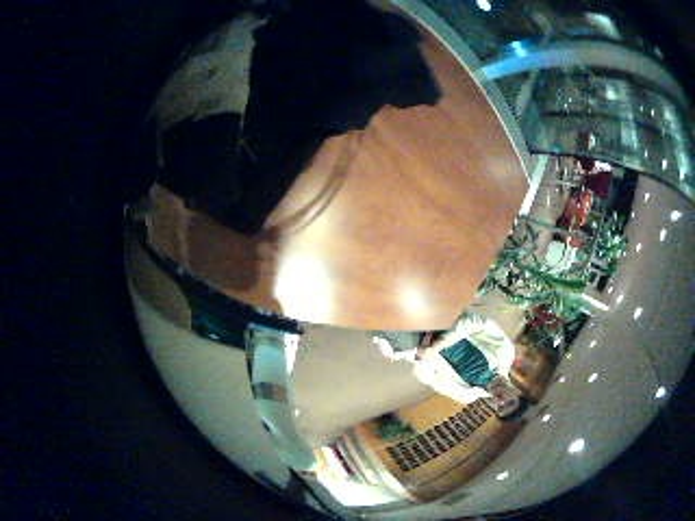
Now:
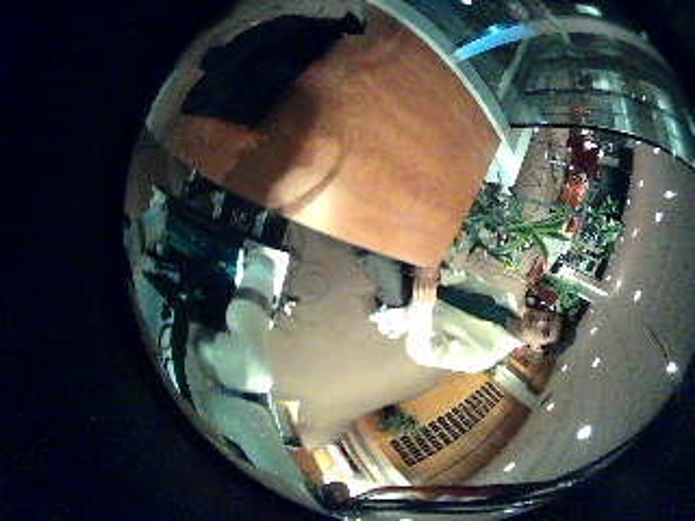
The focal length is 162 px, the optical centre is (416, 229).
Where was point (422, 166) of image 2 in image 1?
[445, 241]
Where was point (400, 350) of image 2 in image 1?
[400, 366]
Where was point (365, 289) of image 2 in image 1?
hidden
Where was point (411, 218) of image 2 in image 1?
[428, 294]
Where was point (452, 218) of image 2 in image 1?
[472, 284]
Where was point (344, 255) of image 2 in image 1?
hidden
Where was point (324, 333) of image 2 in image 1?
[326, 352]
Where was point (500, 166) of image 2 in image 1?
hidden
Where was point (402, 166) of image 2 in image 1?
[423, 246]
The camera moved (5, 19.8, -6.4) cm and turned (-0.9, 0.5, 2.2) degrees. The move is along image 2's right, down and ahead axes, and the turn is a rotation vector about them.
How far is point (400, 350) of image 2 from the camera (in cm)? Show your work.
Match in image 1: (400, 366)
Lens distortion: too large to triangulate
Estimated depth ≈ 193.2 cm
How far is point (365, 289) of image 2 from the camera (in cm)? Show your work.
Match in image 1: hidden, so can't triangulate
Estimated depth ≈ 137.4 cm
